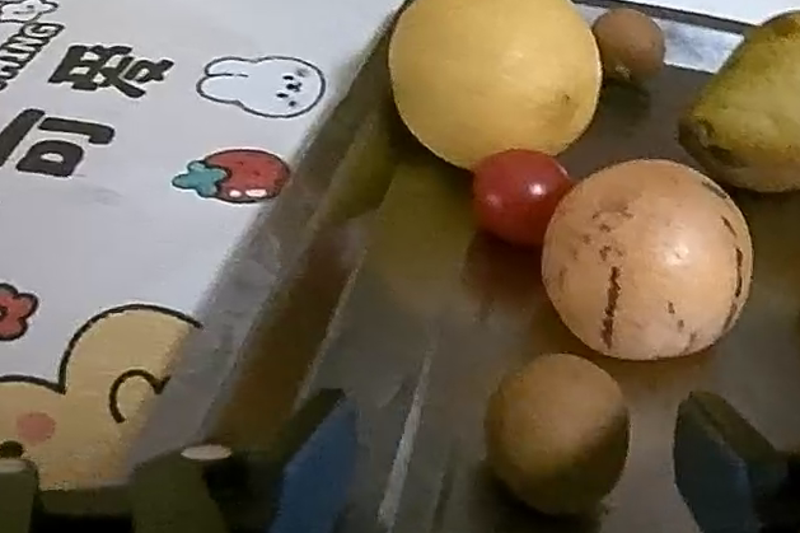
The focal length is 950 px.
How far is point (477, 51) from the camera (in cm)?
24.0
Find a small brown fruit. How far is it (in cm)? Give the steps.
Location: (555, 433)
Opposite edges: (557, 354), (557, 517)
Apparent size = 517 - 354 = 163 px
True size ≈ 3.0 cm
Depth = focal length · true size / apparent size = 950 · 3.0 / 163 = 17.5 cm
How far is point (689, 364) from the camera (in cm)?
21.1
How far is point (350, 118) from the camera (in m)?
0.257
